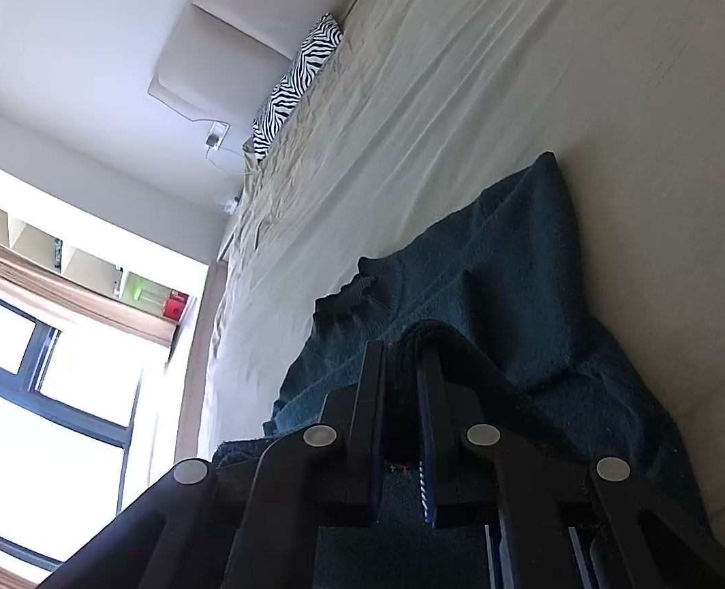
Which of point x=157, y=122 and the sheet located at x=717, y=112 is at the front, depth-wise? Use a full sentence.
Of point x=157, y=122 and the sheet located at x=717, y=112, the lower depth value goes to the sheet located at x=717, y=112.
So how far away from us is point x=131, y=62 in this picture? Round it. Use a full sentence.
The estimated depth of point x=131, y=62 from the camera is 1.6 m.
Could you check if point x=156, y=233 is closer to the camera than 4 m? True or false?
true
